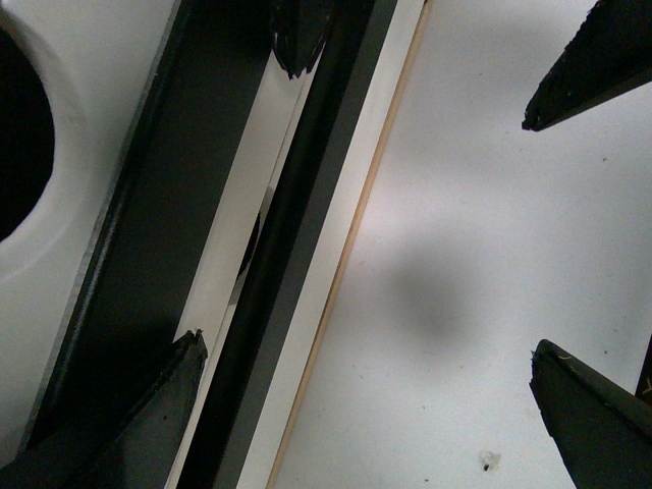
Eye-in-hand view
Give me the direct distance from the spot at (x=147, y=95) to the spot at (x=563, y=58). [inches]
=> Taking depth into account, the spot at (x=147, y=95) and the spot at (x=563, y=58) are 4.0 inches apart.
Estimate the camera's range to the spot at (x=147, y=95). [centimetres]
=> The camera sees the spot at (x=147, y=95) at a depth of 7.7 centimetres.
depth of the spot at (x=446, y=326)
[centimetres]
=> The depth of the spot at (x=446, y=326) is 21.9 centimetres.
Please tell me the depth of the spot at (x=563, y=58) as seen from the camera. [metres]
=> From the lens, the spot at (x=563, y=58) is about 0.105 metres away.
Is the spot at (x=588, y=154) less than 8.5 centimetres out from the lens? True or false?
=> false
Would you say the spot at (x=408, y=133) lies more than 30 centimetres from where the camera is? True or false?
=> false
